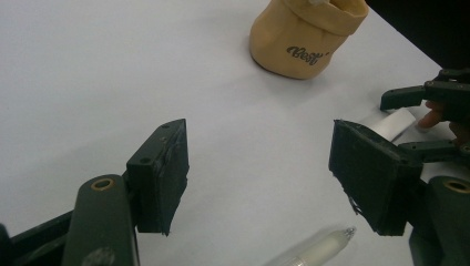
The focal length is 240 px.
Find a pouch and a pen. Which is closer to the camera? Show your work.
Pouch: pixel (303, 36), depth ≈ 20.1 cm
Pen: pixel (316, 249), depth ≈ 14.8 cm
Compare the depths: 14.8 < 20.1
Closer to the camera: pen
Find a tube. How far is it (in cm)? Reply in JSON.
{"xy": [394, 123], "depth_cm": 23.1}
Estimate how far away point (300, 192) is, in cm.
17.5
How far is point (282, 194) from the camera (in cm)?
16.9
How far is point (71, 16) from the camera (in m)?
0.190
